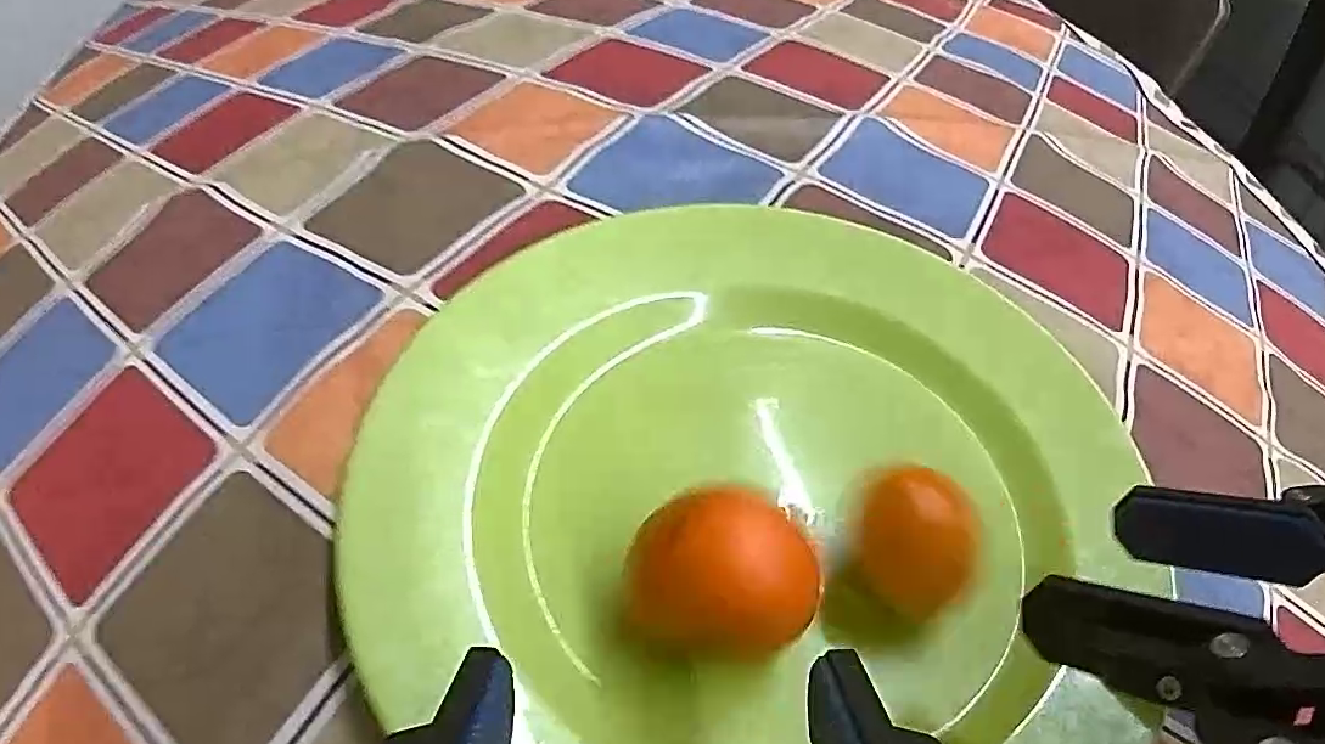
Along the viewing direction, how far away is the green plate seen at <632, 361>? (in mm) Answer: 212mm
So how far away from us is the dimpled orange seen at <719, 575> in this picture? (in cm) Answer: 14.4cm
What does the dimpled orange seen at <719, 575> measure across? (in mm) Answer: 41mm
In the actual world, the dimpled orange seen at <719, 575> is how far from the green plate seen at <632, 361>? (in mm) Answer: 88mm
